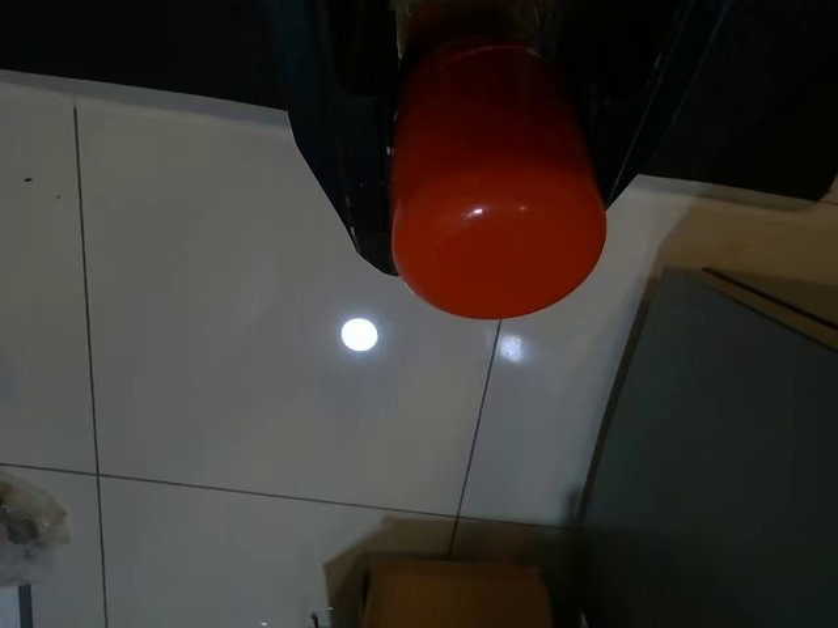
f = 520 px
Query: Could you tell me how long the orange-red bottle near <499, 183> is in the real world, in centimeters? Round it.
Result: 4 cm
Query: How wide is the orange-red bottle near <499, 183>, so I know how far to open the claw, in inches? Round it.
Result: 1 in
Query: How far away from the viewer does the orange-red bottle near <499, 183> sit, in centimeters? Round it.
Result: 6 cm
